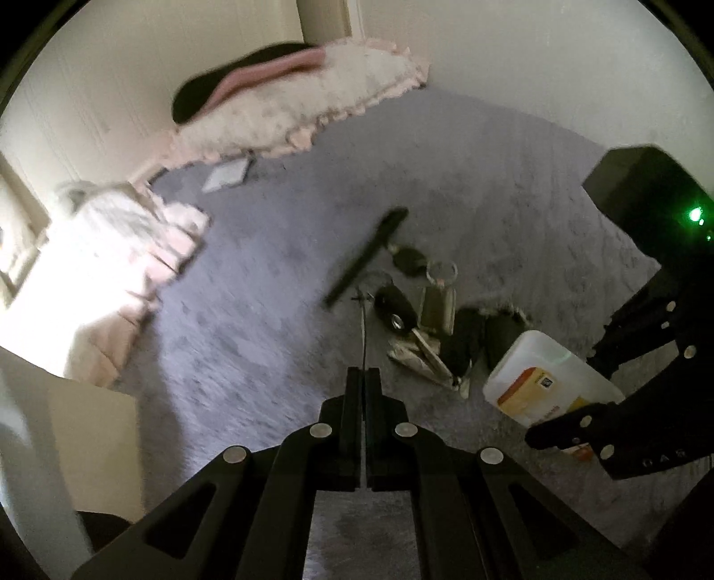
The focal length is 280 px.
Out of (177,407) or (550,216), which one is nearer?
(177,407)

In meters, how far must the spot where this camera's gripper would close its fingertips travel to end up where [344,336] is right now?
0.08

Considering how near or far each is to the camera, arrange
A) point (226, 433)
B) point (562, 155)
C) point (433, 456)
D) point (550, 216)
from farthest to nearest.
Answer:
point (562, 155) > point (550, 216) > point (226, 433) > point (433, 456)

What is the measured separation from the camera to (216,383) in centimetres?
19.9

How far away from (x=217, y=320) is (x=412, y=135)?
413 millimetres

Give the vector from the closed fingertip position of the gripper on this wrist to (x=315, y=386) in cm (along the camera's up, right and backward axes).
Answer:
(-2.6, -3.3, -6.2)

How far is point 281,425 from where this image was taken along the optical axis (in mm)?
178

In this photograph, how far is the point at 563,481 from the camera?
4.74 inches

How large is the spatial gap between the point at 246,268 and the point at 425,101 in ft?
1.94

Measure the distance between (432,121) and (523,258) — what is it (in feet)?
1.22

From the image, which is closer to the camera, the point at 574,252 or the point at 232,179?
the point at 574,252

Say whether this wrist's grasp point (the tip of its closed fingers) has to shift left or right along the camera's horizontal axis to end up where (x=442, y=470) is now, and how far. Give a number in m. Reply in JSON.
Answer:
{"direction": "right", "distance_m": 0.022}

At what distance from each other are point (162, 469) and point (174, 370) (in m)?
0.10

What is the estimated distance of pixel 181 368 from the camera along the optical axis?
209 millimetres

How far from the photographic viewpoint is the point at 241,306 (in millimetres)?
237

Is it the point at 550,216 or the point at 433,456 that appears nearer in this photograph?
the point at 433,456

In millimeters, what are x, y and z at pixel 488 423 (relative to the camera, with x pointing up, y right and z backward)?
(-83, 88, -162)

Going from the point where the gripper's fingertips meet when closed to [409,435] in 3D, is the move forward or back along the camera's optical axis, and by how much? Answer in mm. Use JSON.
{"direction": "back", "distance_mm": 55}

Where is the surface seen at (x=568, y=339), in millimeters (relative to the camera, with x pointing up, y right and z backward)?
(-31, 179, -186)

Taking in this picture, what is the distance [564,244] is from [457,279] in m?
0.15

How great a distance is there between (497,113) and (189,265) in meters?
0.70

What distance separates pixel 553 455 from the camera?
0.14m

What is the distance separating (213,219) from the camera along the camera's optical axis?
0.32 m

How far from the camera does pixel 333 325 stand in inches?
8.59

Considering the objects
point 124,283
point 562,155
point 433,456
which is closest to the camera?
point 433,456

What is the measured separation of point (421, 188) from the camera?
12.18 inches

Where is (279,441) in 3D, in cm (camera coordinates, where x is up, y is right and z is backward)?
(-9.9, -5.8, -17.1)
